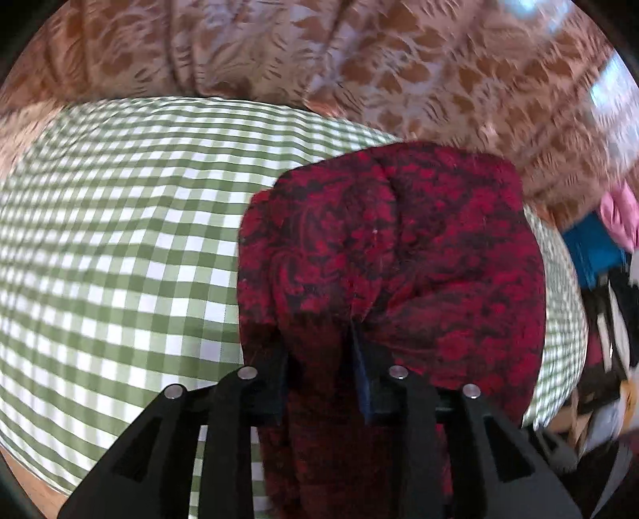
<question>Need depth of the spot at pixel x=262, y=95 from the camera. Use inches. Reply in plain English.</question>
<answer>The spot at pixel x=262, y=95 sits about 13.3 inches away.</answer>
<question>Let me know whether the spot at pixel x=209, y=315 is farther from the camera than 10 inches.</question>
<answer>No</answer>
<question>For this image, determine the depth of the spot at pixel x=125, y=179. Use inches. Reply in plain English.</question>
<answer>7.6 inches from the camera.</answer>
<question>distance camera the spot at pixel x=246, y=98
Use inches. Reply in plain English.</question>
<answer>Its depth is about 13.5 inches.</answer>
<question>distance from camera to the spot at pixel x=210, y=272? Use inches. Reply in plain English.</question>
<answer>It's about 7.0 inches away.</answer>
<question>Work out how far the spot at pixel x=262, y=95 is from the spot at pixel x=246, y=98. Use inches. Reply in plain English.</question>
<answer>Somewhere around 1.2 inches.</answer>
<question>Which is more close to camera, the spot at pixel x=178, y=111 or the spot at pixel x=299, y=76? Reply in plain English.</question>
<answer>That would be the spot at pixel x=178, y=111.</answer>
<question>Estimate the real-world distance between the spot at pixel x=209, y=315 and the spot at pixel x=210, y=272. Use inches. Reply in plain English.</question>
<answer>roughly 1.4 inches</answer>
